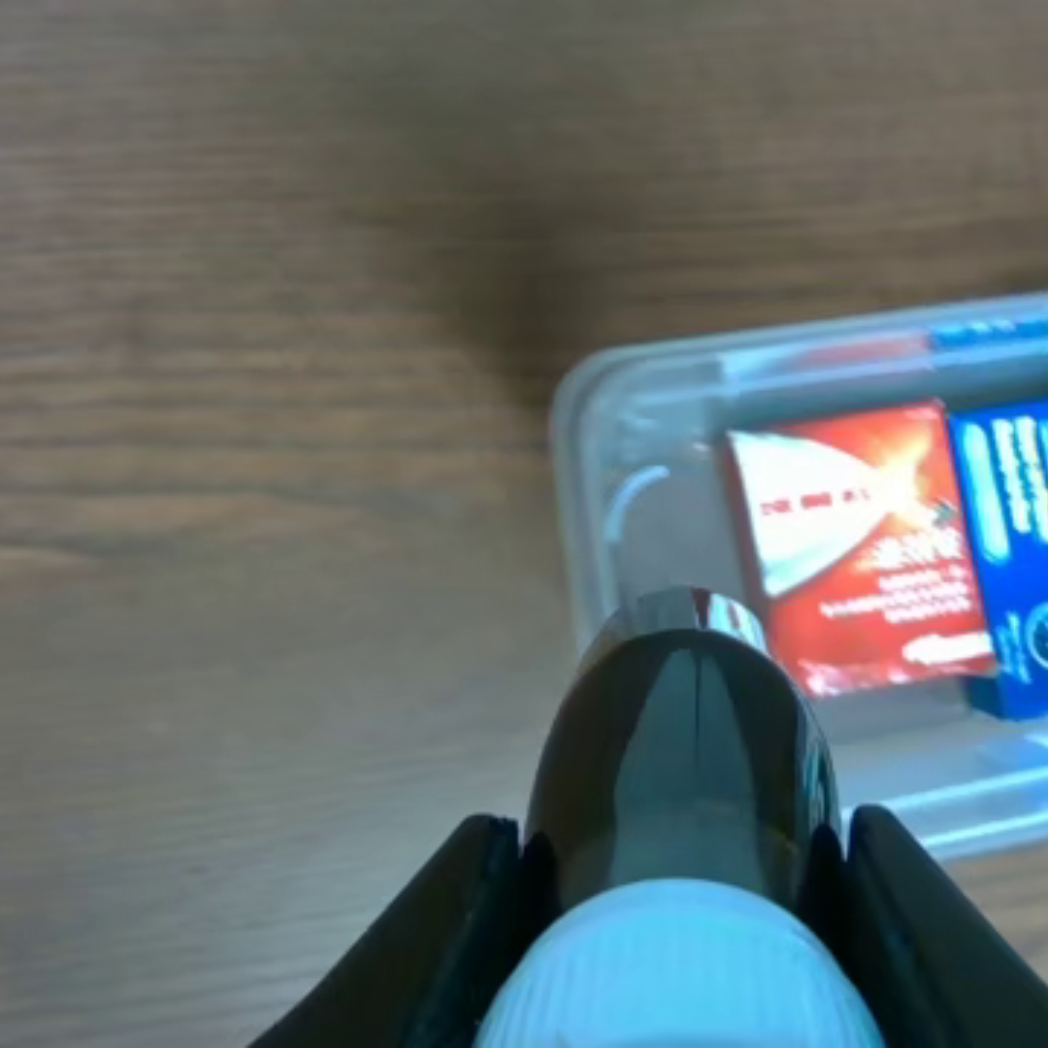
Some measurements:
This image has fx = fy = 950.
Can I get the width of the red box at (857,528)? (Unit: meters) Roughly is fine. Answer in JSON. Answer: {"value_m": 0.07}
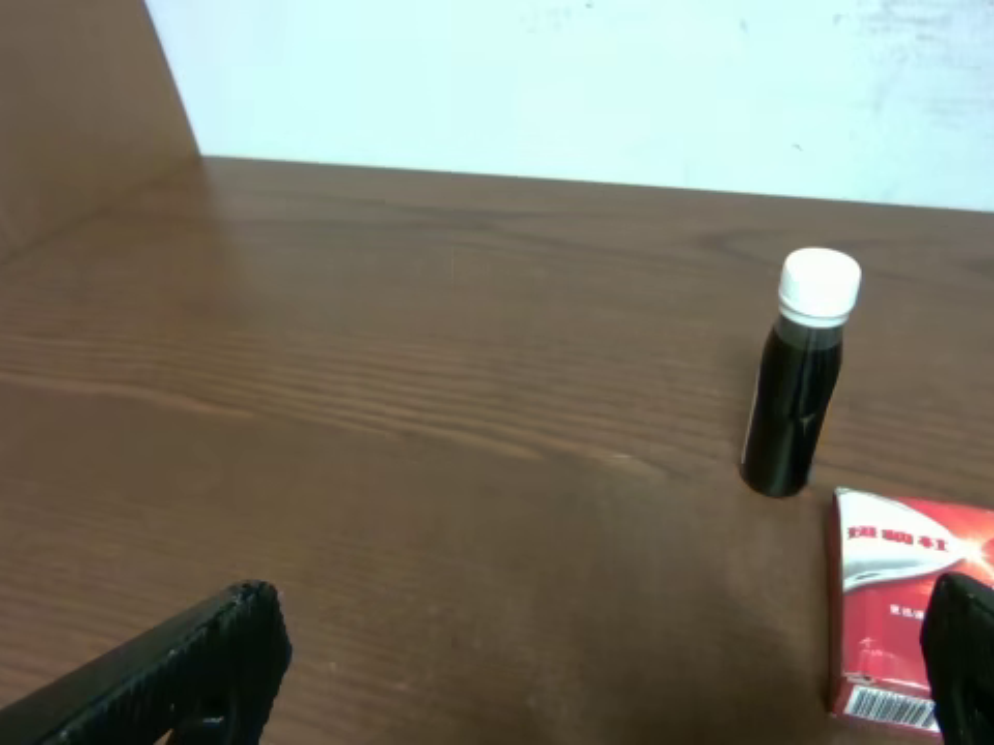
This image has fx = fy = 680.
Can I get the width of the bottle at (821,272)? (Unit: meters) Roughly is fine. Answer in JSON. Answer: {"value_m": 0.03}
